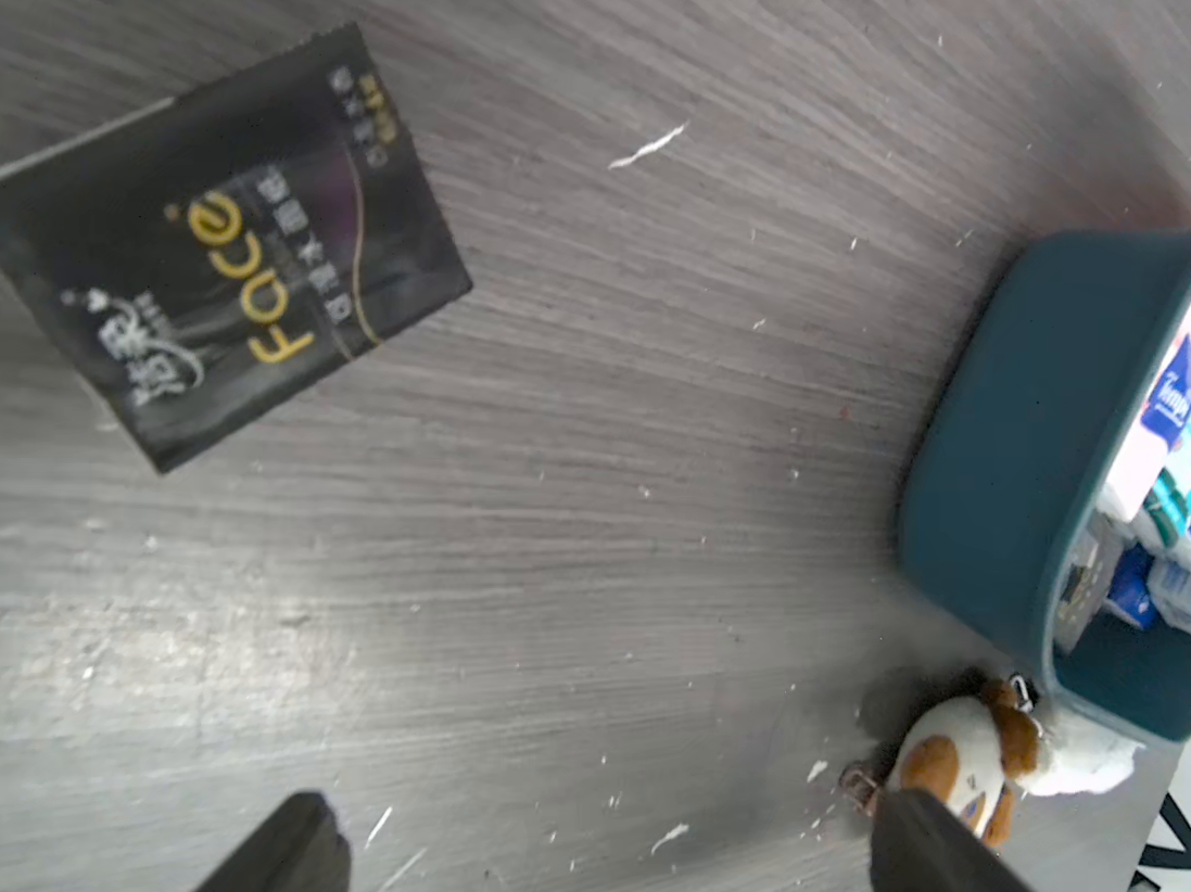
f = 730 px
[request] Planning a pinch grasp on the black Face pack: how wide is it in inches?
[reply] Approx. 2.4 inches.
